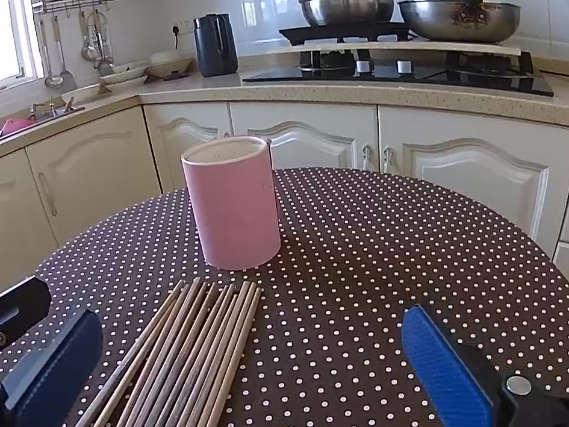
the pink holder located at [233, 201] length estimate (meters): 0.137
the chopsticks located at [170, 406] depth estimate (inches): 8.6
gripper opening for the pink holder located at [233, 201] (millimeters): 80
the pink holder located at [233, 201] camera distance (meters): 0.328
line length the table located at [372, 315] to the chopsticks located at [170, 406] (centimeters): 16.6
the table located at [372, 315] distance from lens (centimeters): 27.4
